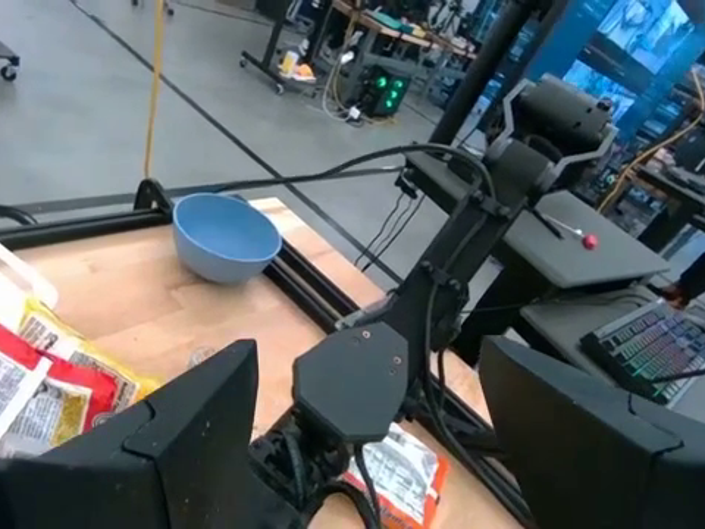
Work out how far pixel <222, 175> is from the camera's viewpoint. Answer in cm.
276.6 cm.
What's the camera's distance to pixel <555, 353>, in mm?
824 mm.
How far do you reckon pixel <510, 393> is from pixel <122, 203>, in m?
2.357 m.
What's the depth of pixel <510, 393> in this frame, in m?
0.094 m.
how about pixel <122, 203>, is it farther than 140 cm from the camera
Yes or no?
Yes.
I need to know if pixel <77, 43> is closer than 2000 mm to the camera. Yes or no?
No.
